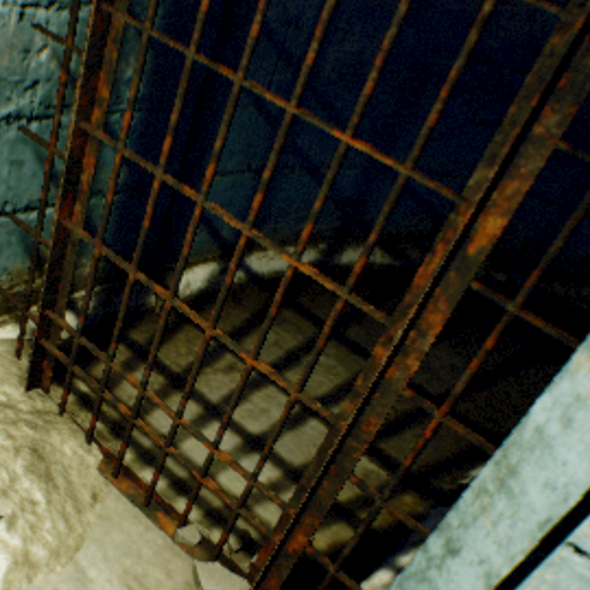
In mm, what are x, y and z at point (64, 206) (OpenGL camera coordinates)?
(-699, 257, -2078)

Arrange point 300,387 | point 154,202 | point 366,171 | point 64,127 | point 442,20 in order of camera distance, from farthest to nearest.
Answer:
point 366,171 > point 442,20 > point 64,127 > point 154,202 > point 300,387

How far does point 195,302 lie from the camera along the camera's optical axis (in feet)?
11.5

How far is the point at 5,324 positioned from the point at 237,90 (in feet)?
4.68

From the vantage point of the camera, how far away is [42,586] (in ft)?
6.04

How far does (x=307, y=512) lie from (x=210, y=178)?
0.92 metres

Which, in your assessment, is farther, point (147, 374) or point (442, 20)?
point (442, 20)

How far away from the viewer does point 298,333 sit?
11.9 feet

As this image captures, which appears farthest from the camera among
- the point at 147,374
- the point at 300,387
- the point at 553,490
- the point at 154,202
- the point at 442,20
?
the point at 442,20

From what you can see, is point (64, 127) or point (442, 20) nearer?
point (64, 127)

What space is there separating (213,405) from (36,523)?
1039mm

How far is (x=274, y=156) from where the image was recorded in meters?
1.68

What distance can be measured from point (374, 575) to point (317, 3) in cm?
234

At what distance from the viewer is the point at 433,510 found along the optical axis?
8.96 ft

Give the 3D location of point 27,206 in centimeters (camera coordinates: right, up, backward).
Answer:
(-94, 30, -240)

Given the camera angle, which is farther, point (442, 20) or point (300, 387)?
point (442, 20)

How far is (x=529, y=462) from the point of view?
2.96 ft

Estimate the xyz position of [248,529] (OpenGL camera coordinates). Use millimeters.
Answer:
(-161, -795, -2264)

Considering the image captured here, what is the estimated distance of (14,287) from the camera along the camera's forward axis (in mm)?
2536

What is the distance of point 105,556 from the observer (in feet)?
6.63

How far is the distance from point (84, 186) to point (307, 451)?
1.40 metres

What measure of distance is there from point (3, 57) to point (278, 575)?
5.62 ft

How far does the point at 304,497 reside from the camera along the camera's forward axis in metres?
1.82
